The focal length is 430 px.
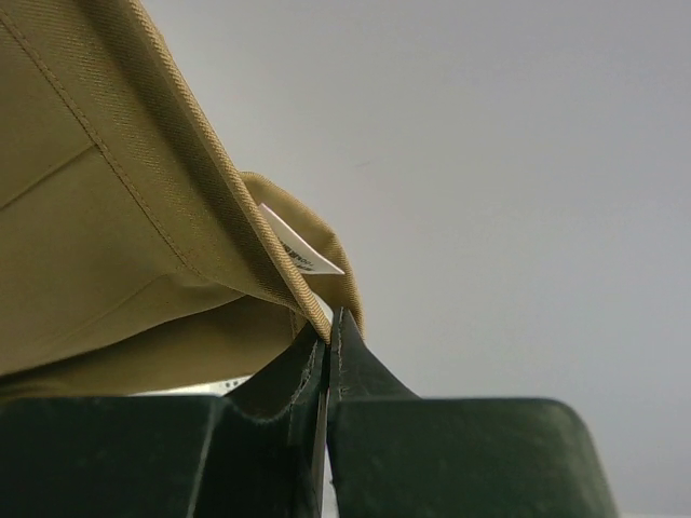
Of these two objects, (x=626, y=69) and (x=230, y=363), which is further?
(x=626, y=69)

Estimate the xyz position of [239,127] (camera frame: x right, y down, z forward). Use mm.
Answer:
(-149, -176, 573)

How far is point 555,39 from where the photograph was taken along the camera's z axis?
48.6cm

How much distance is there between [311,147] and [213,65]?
0.166 metres

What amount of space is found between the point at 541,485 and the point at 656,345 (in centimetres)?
63.4

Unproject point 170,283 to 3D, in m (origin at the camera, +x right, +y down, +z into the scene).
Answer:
(-0.065, 0.009, 0.154)

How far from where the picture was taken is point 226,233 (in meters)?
0.125

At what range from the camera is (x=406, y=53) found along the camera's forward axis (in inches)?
19.39

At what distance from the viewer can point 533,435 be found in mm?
32

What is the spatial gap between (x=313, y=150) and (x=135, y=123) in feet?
1.492

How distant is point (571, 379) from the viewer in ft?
1.796

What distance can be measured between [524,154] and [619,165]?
0.115 meters

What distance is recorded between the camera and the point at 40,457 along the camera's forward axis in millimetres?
31

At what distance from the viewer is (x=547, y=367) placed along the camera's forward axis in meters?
0.550

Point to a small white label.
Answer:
(302, 254)

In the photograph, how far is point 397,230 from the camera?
0.556 metres

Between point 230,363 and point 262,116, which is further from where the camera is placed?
point 262,116
